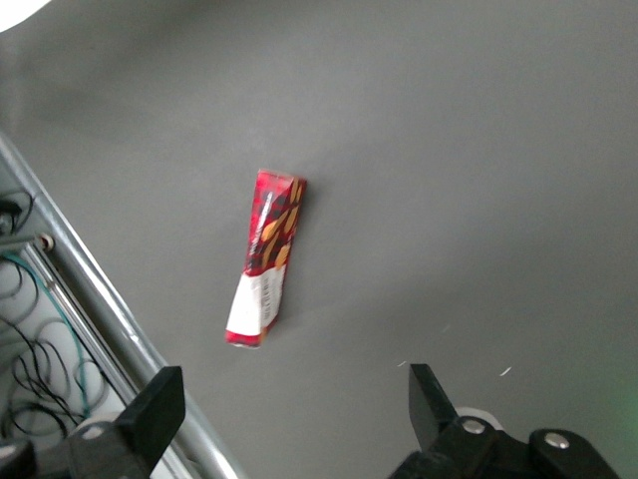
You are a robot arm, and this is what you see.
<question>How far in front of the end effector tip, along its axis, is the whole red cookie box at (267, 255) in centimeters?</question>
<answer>About 32.7 centimetres</answer>
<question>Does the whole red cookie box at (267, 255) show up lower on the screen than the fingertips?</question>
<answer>No</answer>
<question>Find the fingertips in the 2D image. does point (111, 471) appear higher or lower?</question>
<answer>Lower</answer>
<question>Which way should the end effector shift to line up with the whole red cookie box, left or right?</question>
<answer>Left</answer>
